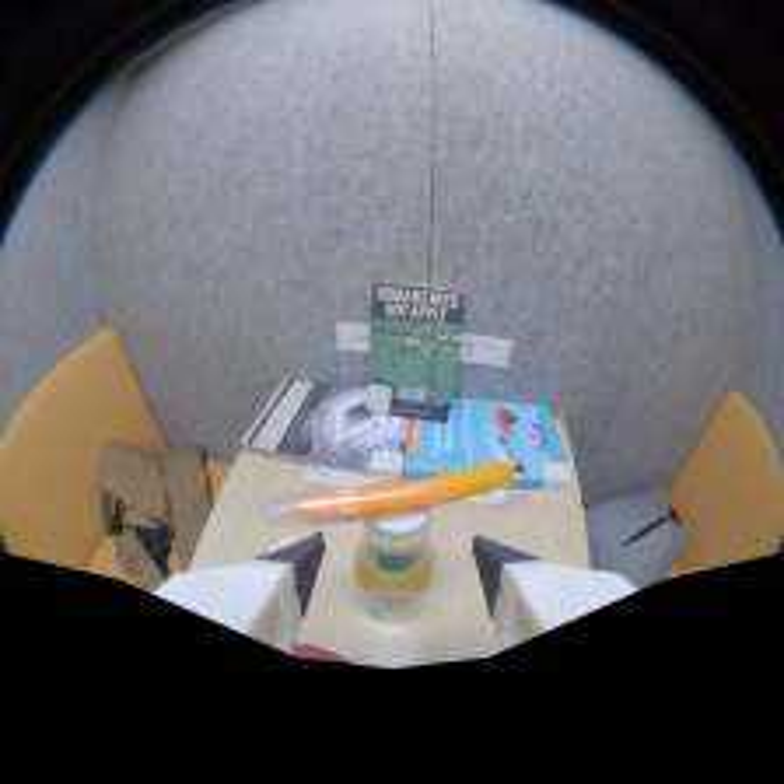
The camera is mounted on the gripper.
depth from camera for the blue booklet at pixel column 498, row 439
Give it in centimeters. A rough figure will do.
47 cm
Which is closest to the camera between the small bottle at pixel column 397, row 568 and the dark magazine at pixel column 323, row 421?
the small bottle
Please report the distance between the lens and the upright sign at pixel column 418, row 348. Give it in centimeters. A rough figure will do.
47 cm
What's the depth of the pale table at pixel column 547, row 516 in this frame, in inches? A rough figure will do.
15 in
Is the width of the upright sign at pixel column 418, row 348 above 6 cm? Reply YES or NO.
YES
